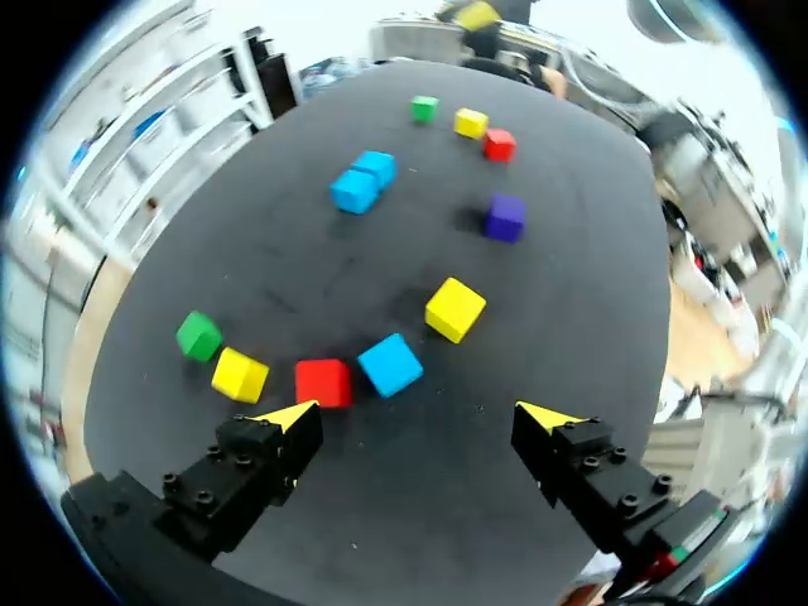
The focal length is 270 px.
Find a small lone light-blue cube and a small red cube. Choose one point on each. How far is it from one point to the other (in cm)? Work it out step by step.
Small lone light-blue cube: pixel (389, 362), depth ≈ 16.3 cm
Small red cube: pixel (323, 381), depth ≈ 15.9 cm
Difference in the image plane ≈ 4.4 cm
Depth difference = 16.3 - 15.9 = 0.4 cm
Straight-line distance = √(difference in the image plane² + depth difference²) = √(4.4² + 0.4²) = 4.4 cm
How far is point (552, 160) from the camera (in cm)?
29.1
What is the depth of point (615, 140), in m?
0.347
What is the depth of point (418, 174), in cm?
27.0
